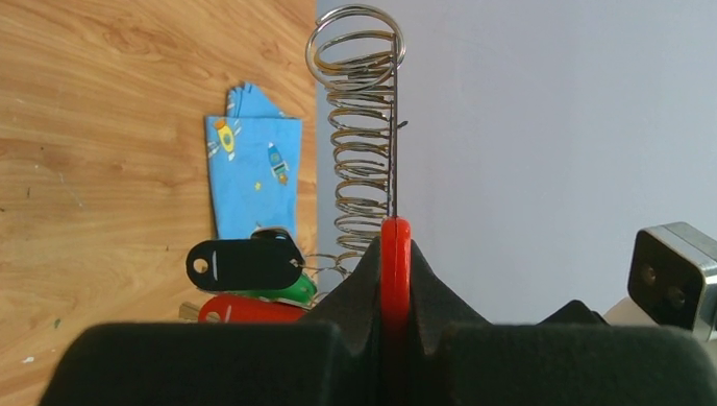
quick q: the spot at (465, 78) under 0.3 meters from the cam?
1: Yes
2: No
2
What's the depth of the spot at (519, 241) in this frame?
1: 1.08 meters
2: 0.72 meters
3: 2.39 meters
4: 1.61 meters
2
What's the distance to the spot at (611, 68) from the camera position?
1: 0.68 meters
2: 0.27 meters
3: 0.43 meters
1
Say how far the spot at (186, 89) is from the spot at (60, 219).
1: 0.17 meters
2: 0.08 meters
1
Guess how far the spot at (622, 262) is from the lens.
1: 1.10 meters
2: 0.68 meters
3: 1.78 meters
2
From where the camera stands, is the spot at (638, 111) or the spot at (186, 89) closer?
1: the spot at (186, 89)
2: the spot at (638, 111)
1
